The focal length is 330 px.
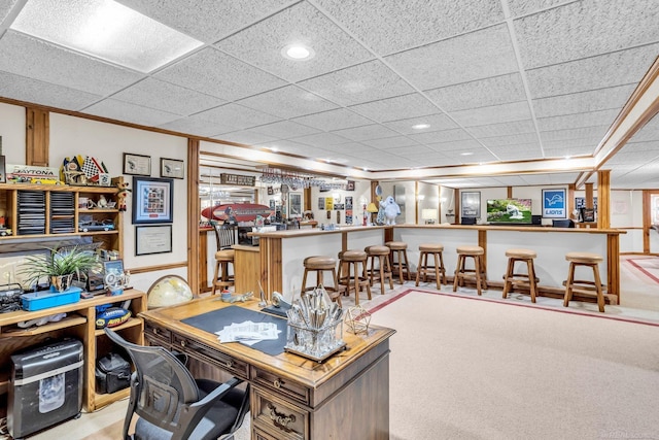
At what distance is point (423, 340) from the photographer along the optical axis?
3.42m

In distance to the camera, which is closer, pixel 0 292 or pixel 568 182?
pixel 0 292

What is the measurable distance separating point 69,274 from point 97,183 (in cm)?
124

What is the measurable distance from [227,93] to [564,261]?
17.5 ft

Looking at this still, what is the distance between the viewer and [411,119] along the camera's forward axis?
11.8ft

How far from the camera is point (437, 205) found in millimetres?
11141

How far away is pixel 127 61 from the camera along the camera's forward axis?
224 cm

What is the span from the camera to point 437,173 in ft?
24.2

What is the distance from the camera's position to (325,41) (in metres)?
1.95

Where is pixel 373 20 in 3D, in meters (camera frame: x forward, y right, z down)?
(1.74, 0.23, -1.05)

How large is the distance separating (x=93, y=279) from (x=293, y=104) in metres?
2.24

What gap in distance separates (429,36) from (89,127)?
11.3ft

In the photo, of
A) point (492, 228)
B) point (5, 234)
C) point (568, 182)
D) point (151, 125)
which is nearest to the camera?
point (5, 234)

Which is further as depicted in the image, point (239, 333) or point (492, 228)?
point (492, 228)

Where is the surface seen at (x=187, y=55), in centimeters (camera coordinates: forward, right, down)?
(213, -91, -106)

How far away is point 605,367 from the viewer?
9.21ft

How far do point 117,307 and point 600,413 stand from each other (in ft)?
11.4

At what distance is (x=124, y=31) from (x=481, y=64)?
2.24 meters

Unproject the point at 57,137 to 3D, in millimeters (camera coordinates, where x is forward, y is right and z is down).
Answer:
(3223, -2650, -801)

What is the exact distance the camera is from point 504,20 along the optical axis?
1.73 meters

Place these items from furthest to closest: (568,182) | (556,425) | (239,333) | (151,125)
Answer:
1. (568,182)
2. (151,125)
3. (556,425)
4. (239,333)

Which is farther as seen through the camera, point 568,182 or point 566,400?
point 568,182

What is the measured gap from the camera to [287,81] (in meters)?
2.57
